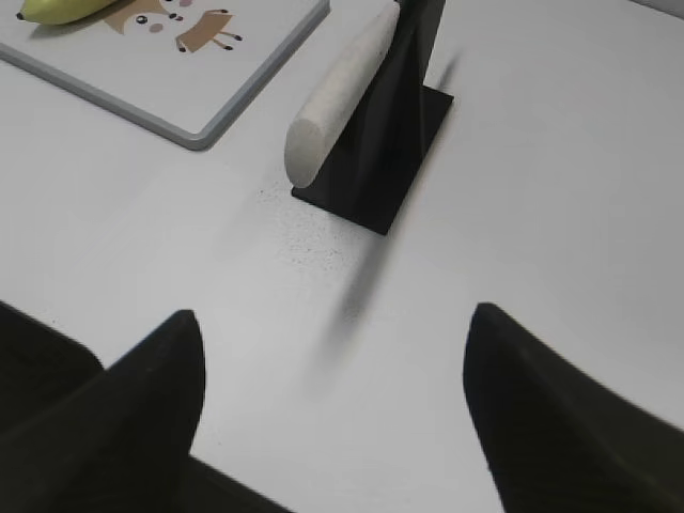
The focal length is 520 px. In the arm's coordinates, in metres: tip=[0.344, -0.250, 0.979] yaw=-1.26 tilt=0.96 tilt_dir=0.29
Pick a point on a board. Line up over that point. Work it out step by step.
Board: pixel (176, 66)
Going straight down, the gripper lands at: (321, 466)
Gap right in the image ≈ -0.124 m
Gap up in the image ≈ 0.311 m
Image right, in the arm's axes = (cos(yaw), sin(yaw)) = (cos(-1.26), sin(-1.26)) = (0.306, -0.952)
Image up, in the arm's axes = (-sin(yaw), cos(yaw)) = (0.952, 0.306)
Move = gap right * image right + gap up * image up = -0.124 * (0.306, -0.952) + 0.311 * (0.952, 0.306) = (0.258, 0.213) m
Goal = tip + move = (0.344, -0.250) + (0.258, 0.213) = (0.602, -0.037) m
Distance to move = sqrt(0.258^2 + 0.213^2) = 0.335 m
Already lined up (within 0.02 m)? 0.335 >= 0.02, so no
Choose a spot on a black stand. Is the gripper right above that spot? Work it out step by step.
Black stand: pixel (361, 184)
Going straight down, the gripper lands at: (321, 466)
Gap right in the image ≈ 0.027 m
Gap up in the image ≈ 0.182 m
Image right, in the arm's axes = (cos(yaw), sin(yaw)) = (cos(-1.26), sin(-1.26)) = (0.306, -0.952)
Image up, in the arm's axes = (-sin(yaw), cos(yaw)) = (0.952, 0.306)
Move = gap right * image right + gap up * image up = 0.027 * (0.306, -0.952) + 0.182 * (0.952, 0.306) = (0.182, 0.030) m
Goal = tip + move = (0.344, -0.250) + (0.182, 0.030) = (0.526, -0.220) m
Distance to move = sqrt(0.182^2 + 0.030^2) = 0.184 m
Lined up (within 0.02 m)? 0.184 >= 0.02, so no
